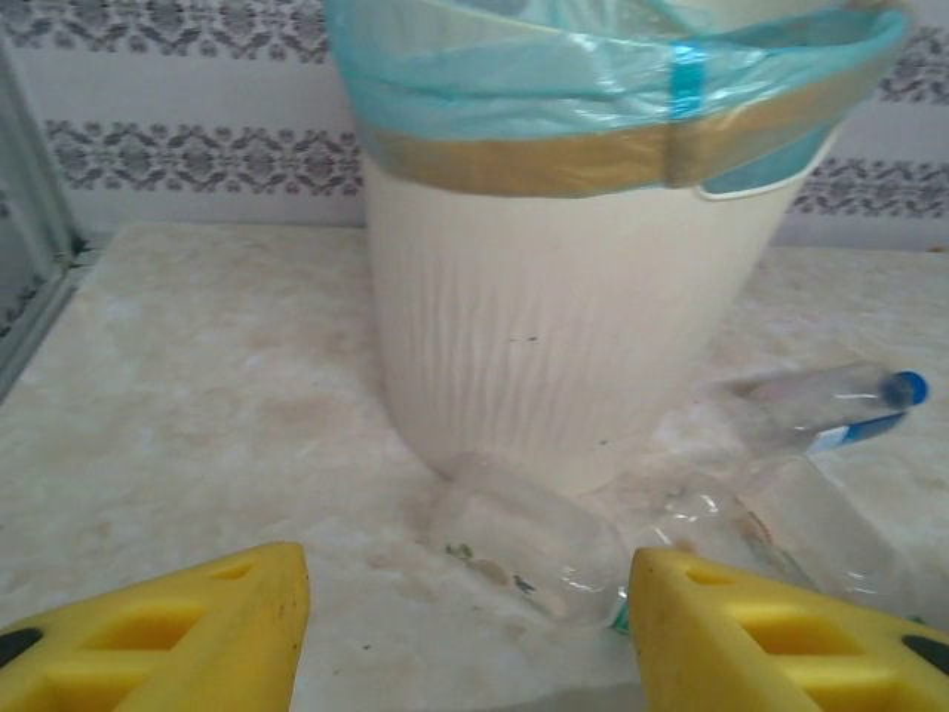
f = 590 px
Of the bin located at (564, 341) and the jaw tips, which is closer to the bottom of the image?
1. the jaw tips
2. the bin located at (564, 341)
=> 1. the jaw tips
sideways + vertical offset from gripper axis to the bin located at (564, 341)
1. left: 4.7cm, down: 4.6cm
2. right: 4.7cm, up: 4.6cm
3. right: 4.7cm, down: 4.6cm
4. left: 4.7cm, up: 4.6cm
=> 3. right: 4.7cm, down: 4.6cm
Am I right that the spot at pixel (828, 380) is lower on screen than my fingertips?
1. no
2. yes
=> 1. no
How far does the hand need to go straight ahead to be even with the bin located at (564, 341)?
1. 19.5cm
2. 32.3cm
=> 1. 19.5cm
